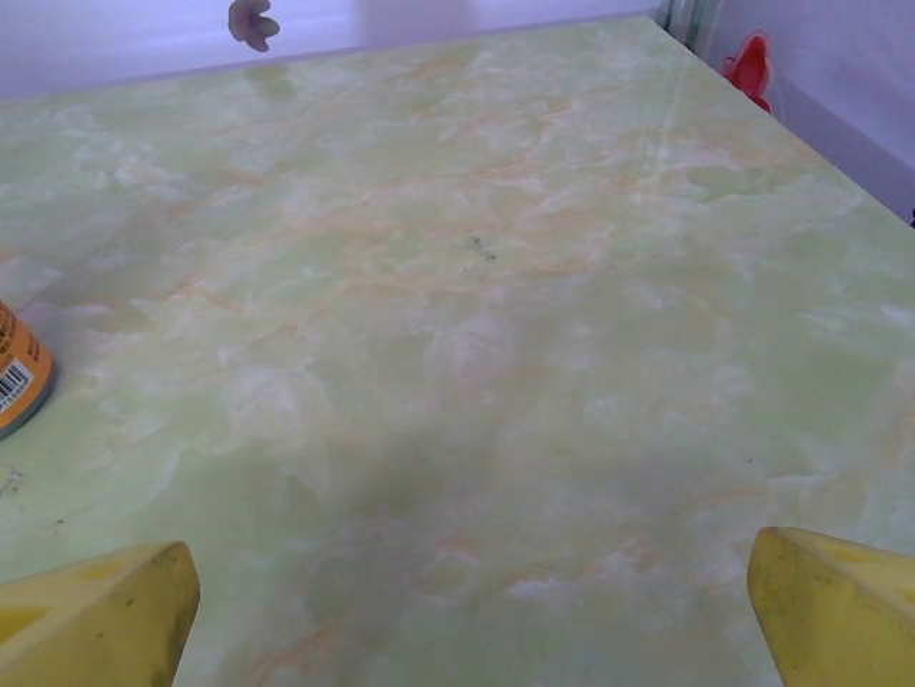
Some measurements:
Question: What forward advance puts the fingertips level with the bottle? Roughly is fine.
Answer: Around 96 mm.

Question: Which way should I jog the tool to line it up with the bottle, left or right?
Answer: Left.

